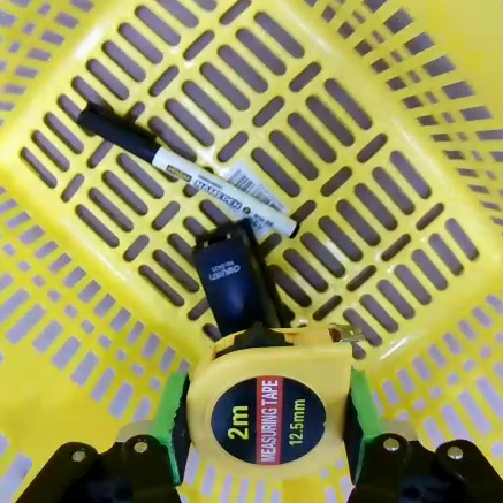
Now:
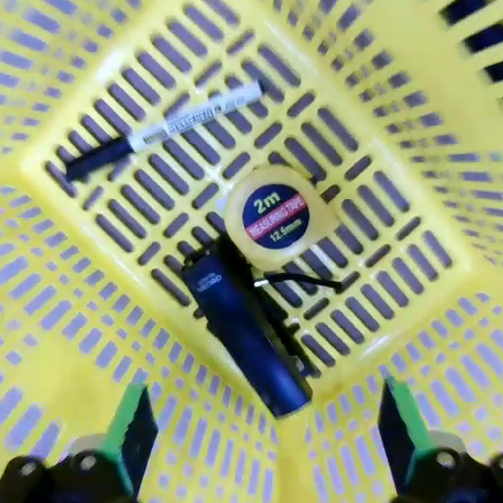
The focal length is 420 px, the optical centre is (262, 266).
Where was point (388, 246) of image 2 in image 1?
[408, 237]
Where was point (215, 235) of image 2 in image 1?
[210, 226]
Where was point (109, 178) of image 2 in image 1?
[90, 165]
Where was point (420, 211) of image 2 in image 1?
[443, 196]
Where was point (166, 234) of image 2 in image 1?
[155, 226]
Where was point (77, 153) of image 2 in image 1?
[54, 138]
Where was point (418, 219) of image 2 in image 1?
[441, 205]
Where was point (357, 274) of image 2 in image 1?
[373, 268]
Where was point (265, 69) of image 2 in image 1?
[263, 39]
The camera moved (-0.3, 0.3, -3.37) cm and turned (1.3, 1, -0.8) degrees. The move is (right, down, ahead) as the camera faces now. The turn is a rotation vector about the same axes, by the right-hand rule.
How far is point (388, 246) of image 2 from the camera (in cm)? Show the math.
Same point in image 1: (408, 237)
Lens distortion: too large to triangulate
Estimated depth ~ 27.4 cm
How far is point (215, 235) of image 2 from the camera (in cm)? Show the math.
Same point in image 1: (210, 226)
Lens distortion: small
Corrected for the turn = (210, 226) rotated by (-1.3, -1, 0.8) degrees = (203, 235)
Parallax in x = 203 - 215 = -12 px
Pixels from centre = 203 - 262 = -59 px
Depth = (focal length * move right - pixels from centre * move ahead) / parallax = (420 * (-0.3) - (-59) * (-3.37)) / (-12) = (-126 - 198.83) / (-12) = -324.83 / (-12) = 27.1 cm
